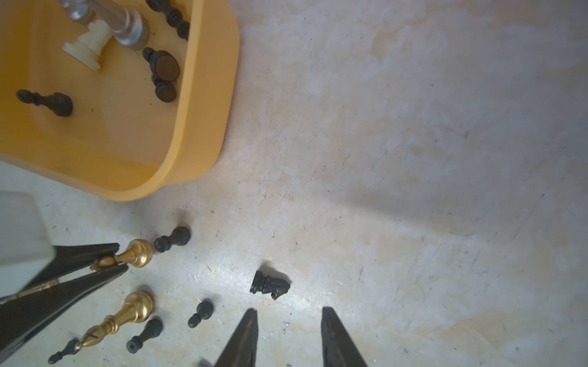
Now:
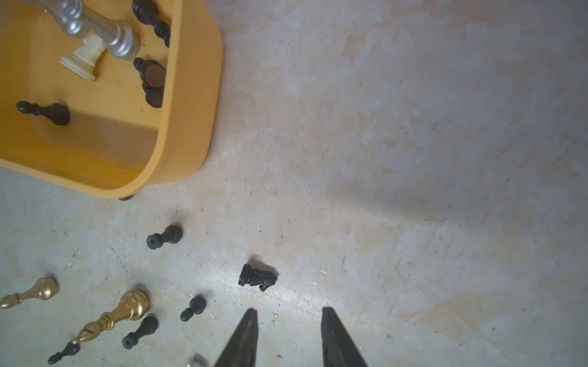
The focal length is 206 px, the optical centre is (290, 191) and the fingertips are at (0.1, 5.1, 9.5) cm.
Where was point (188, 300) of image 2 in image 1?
[195, 304]
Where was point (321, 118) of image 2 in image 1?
[343, 121]
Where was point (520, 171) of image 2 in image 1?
[557, 185]
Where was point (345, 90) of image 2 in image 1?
[371, 91]
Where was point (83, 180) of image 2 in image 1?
[88, 179]
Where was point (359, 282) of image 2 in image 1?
[377, 294]
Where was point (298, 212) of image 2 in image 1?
[315, 218]
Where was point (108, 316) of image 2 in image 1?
[112, 320]
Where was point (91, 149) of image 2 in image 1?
[95, 144]
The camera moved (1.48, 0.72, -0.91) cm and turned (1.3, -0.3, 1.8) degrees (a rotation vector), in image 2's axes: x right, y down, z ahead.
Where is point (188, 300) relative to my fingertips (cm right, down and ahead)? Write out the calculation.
In image 1: (195, 304)
Lens distortion: small
Without the rotation = (195, 304) rotated by (-1.3, 0.3, -1.8) degrees = (199, 313)
Parallax in y = 313 - 300 = 13 px
Pixels from centre = 313 - 191 = 122 px
Depth = (focal length × move down - pixels from centre × move ahead) / parallax = (206 × 0.72 - 122 × (-0.91)) / 13 = (148.32 - (-111.02)) / 13 = 259.34 / 13 = 19.9 cm
Right of the camera ≈ -9.8 cm
Down from the camera ≈ 9.8 cm
From the fingertips = (right, down, depth) - fingertips = (-9.8, 9.8, 19.9) - (0.1, 5.1, 9.5) = (-9.9, 4.7, 10.4) cm
Would the fingertips close on that exact spot? no
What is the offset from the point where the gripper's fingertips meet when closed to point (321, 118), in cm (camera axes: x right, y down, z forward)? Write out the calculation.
In image 1: (343, 121)
Lens distortion: small
Without the rotation = (343, 121) rotated by (-1.3, 0.3, -1.8) degrees = (342, 124)
Parallax in x = 342 - 321 = 21 px
Pixels from centre = 342 - 290 = 52 px
Depth = (focal length × move right - pixels from centre × move ahead) / parallax = (206 × 1.48 - 52 × (-0.91)) / 21 = (304.88 - (-47.32)) / 21 = 352.2 / 21 = 16.8 cm
Right of the camera ≈ 2.5 cm
Down from the camera ≈ -5.6 cm
From the fingertips = (right, down, depth) - fingertips = (2.5, -5.6, 16.8) - (0.1, 5.1, 9.5) = (2.4, -10.7, 7.3) cm
Would the fingertips close on that exact spot? no
